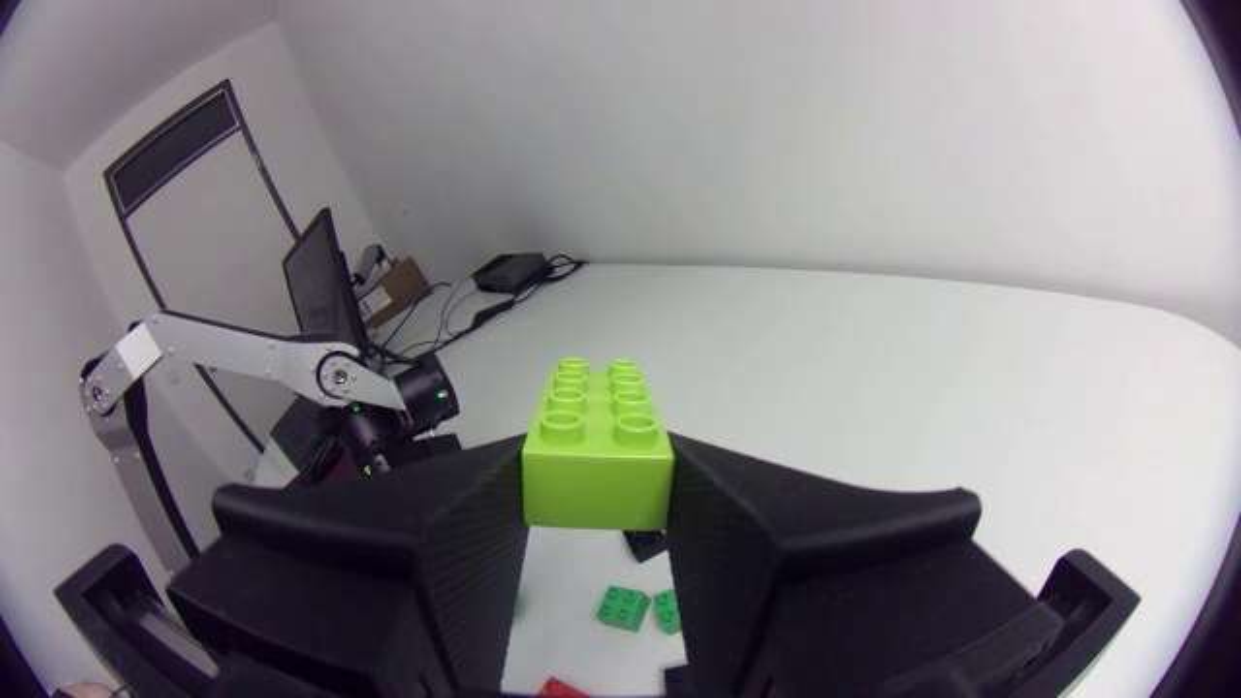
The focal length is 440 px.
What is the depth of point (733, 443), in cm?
41.6
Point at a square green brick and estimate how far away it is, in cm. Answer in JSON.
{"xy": [666, 613], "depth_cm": 27.1}
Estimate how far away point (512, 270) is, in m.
1.090
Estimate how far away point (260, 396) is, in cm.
211.9
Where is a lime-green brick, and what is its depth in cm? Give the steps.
Location: (596, 452)
Opposite edges: (524, 443), (668, 443)
Apparent span = 668 - 524 = 144 px
Actual span ≈ 3.4 cm
Distance = focal length · actual span / apparent span = 440 · 3.4 / 144 = 10.4 cm
